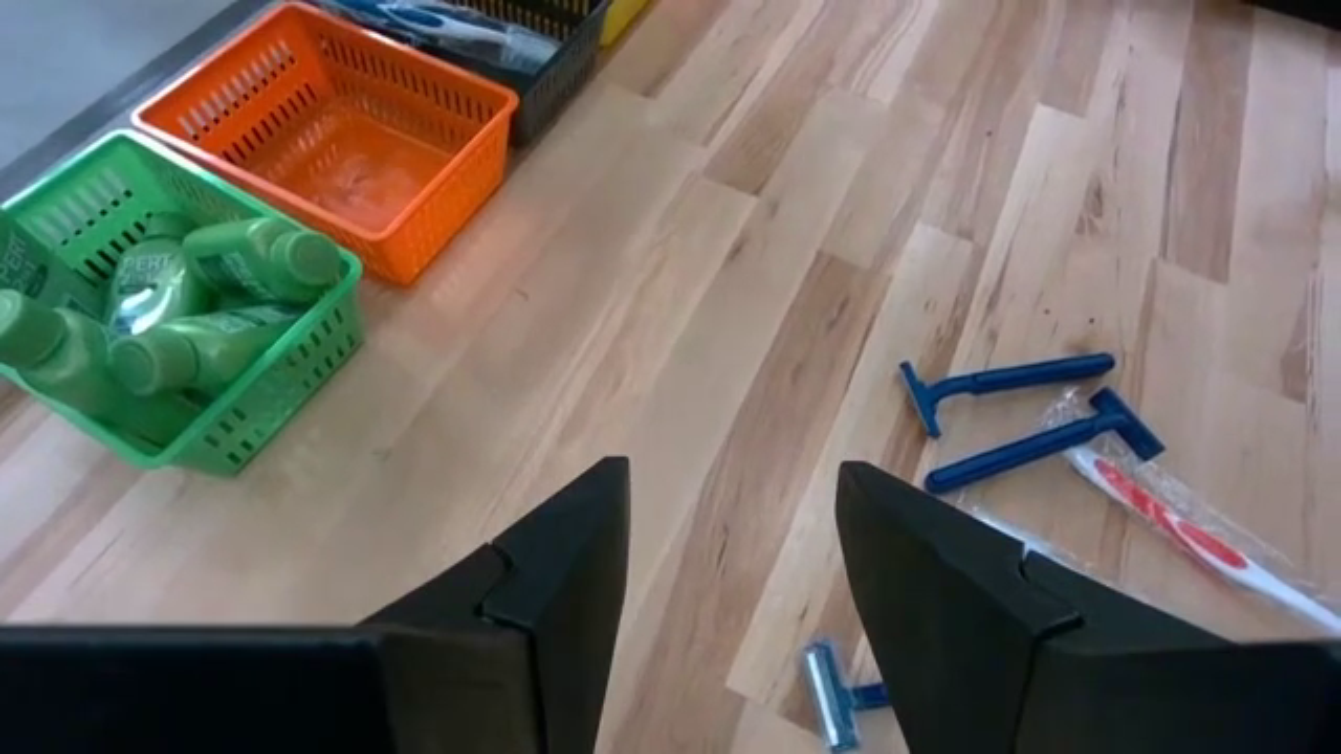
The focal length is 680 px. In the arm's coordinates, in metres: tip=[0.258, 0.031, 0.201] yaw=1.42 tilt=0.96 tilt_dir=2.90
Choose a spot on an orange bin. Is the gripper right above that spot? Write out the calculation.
Orange bin: at (338, 122)
Where the gripper would land: (645, 711)
Gap right in the image ~ -0.192 m
Gap up in the image ~ 0.311 m
Image right, in the arm's axes = (cos(yaw), sin(yaw)) = (cos(1.42), sin(1.42)) = (0.150, 0.989)
Image up, in the arm's axes = (-sin(yaw), cos(yaw)) = (-0.989, 0.150)
Move = gap right * image right + gap up * image up = -0.192 * (0.150, 0.989) + 0.311 * (-0.989, 0.150) = (-0.336, -0.143) m
Goal = tip + move = (0.258, 0.031) + (-0.336, -0.143) = (-0.078, -0.112) m
Distance to move = sqrt((-0.336)**2 + (-0.143)**2) = 0.365 m
Lined up (within 0.02 m)? 0.365 >= 0.02, so no
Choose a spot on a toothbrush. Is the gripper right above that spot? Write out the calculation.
Toothbrush: at (1230, 564)
Where the gripper would land: (645, 711)
Gap right in the image ~ 0.260 m
Gap up in the image ~ 0.059 m
Image right, in the arm's axes = (cos(yaw), sin(yaw)) = (cos(1.42), sin(1.42)) = (0.150, 0.989)
Image up, in the arm's axes = (-sin(yaw), cos(yaw)) = (-0.989, 0.150)
Move = gap right * image right + gap up * image up = 0.260 * (0.150, 0.989) + 0.059 * (-0.989, 0.150) = (-0.019, 0.266) m
Goal = tip + move = (0.258, 0.031) + (-0.019, 0.266) = (0.239, 0.297) m
Distance to move = sqrt((-0.019)**2 + 0.266**2) = 0.267 m
Lined up (within 0.02 m)? 0.267 >= 0.02, so no
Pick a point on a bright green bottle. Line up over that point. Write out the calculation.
Bright green bottle: at (53, 342)
Where the gripper would land: (645, 711)
Gap right in the image ~ -0.211 m
Gap up in the image ~ 0.095 m
Image right, in the arm's axes = (cos(yaw), sin(yaw)) = (cos(1.42), sin(1.42)) = (0.150, 0.989)
Image up, in the arm's axes = (-sin(yaw), cos(yaw)) = (-0.989, 0.150)
Move = gap right * image right + gap up * image up = -0.211 * (0.150, 0.989) + 0.095 * (-0.989, 0.150) = (-0.126, -0.194) m
Goal = tip + move = (0.258, 0.031) + (-0.126, -0.194) = (0.132, -0.163) m
Distance to move = sqrt((-0.126)**2 + (-0.194)**2) = 0.231 m
Lined up to begin with (within 0.02 m)? 0.231 >= 0.02, so no
